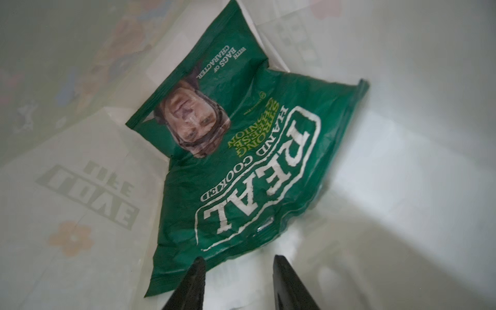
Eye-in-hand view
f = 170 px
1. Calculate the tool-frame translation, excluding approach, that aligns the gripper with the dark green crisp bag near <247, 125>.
right: 0.6 cm; up: 3.5 cm
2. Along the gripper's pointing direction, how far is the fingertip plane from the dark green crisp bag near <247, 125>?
13.4 cm
